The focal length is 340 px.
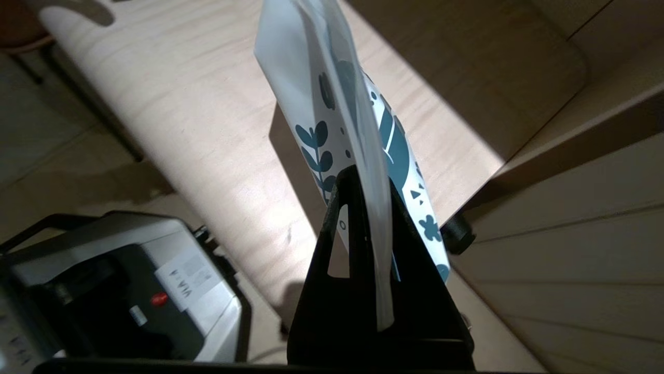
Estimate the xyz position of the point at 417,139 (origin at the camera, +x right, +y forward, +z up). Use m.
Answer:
(0.067, 0.270, 0.038)

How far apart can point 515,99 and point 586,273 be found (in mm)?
457

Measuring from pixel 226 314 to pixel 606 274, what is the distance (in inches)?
27.01

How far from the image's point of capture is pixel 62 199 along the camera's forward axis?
3.106ft

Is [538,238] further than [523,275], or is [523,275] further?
[523,275]

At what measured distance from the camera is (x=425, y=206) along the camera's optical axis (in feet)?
0.445

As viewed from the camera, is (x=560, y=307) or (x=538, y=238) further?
(x=560, y=307)

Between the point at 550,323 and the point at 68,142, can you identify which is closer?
the point at 550,323

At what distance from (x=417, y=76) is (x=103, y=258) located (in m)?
0.729

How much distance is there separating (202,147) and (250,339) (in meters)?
0.792

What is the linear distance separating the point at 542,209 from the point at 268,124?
501 mm

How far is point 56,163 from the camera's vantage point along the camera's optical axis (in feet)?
3.183

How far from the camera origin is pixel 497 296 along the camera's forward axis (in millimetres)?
913

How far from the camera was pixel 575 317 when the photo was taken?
2.256ft

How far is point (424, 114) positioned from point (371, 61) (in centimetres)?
6.4

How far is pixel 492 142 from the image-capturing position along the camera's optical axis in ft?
0.912

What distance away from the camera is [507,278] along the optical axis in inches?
31.77

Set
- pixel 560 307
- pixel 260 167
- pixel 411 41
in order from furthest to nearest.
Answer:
1. pixel 560 307
2. pixel 411 41
3. pixel 260 167

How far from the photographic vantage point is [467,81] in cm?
29.1

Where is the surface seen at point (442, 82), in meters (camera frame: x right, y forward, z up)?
(0.093, 0.288, 0.090)

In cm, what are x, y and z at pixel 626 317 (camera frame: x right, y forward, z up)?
(49.9, 56.5, -22.3)

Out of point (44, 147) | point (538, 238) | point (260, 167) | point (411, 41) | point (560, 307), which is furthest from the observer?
point (44, 147)

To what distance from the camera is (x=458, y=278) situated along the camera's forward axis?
3.350 feet
